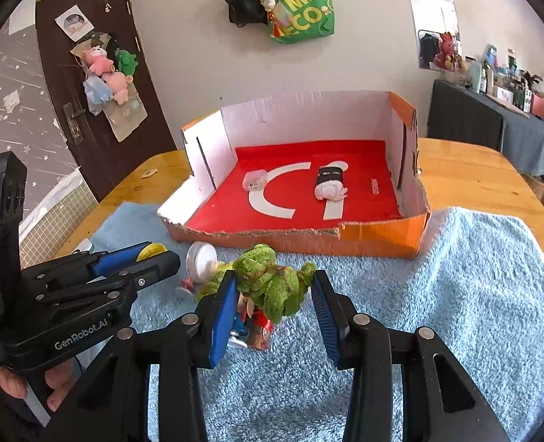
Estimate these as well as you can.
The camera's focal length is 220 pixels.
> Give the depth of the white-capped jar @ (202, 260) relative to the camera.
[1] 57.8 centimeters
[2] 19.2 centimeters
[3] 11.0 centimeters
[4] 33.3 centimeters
2
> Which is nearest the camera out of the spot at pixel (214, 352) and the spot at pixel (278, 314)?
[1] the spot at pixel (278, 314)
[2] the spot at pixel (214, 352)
2
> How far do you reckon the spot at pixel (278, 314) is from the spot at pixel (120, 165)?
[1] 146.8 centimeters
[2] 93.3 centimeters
1
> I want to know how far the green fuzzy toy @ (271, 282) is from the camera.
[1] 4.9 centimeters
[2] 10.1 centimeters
2
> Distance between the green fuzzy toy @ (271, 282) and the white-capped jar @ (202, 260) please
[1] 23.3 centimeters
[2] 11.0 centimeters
2
